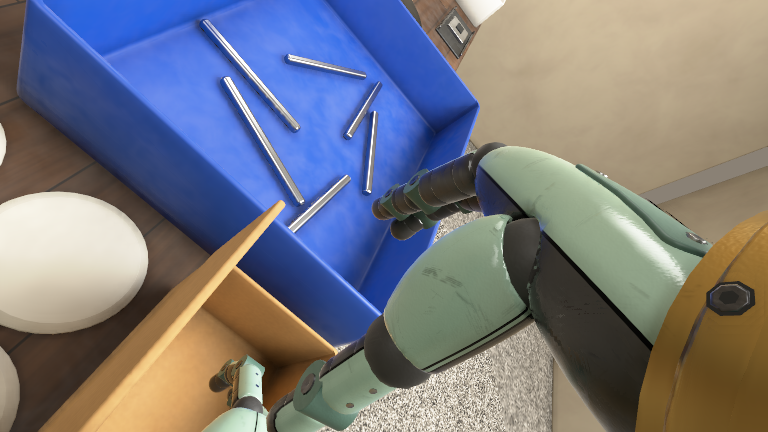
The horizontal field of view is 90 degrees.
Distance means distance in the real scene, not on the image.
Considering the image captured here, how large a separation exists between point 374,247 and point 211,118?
31.3 centimetres

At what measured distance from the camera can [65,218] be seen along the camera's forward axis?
37.6 cm

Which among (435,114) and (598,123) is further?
(598,123)

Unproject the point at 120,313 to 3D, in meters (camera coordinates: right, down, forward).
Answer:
(-0.261, 0.097, 0.384)

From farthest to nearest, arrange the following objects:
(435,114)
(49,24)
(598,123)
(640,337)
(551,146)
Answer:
(551,146), (598,123), (435,114), (49,24), (640,337)

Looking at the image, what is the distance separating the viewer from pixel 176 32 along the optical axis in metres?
0.55

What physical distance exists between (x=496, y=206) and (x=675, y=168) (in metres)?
3.00

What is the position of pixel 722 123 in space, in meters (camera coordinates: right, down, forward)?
(1.941, -0.530, 2.220)

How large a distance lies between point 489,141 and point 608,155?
768 mm

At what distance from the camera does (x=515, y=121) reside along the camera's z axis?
102.77 inches

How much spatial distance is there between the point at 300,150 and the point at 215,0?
25.0 cm

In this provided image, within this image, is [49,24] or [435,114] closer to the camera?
[49,24]

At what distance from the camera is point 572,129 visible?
251.9cm

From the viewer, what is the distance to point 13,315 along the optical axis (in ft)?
1.07

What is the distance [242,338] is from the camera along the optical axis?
0.45 metres

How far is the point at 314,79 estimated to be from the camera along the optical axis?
71.3 cm

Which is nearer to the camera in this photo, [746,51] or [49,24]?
[49,24]

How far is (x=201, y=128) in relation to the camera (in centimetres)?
51.4

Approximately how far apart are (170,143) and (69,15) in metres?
0.15

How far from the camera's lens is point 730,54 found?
2013 mm

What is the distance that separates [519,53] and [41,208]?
8.134 ft

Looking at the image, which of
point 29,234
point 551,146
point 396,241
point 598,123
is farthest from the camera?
point 551,146

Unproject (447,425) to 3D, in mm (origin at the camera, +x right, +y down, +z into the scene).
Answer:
(264, 871, 1609)
